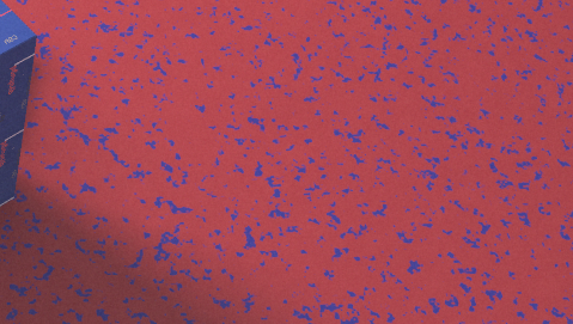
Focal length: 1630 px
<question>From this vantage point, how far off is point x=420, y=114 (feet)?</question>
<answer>5.2</answer>
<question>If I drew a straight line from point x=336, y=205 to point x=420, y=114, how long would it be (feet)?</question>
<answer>0.5</answer>
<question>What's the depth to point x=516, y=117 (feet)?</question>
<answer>5.3</answer>
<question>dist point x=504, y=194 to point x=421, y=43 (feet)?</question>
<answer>0.6</answer>
